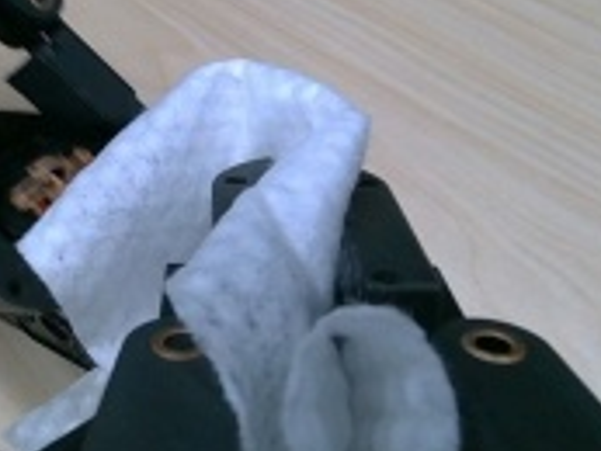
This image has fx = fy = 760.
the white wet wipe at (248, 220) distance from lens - 8.9 cm
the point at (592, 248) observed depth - 22.8 cm
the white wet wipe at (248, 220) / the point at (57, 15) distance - 9.1 cm
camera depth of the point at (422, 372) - 6.8 cm
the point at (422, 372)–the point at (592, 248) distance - 17.6 cm
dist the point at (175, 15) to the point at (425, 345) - 25.6 cm
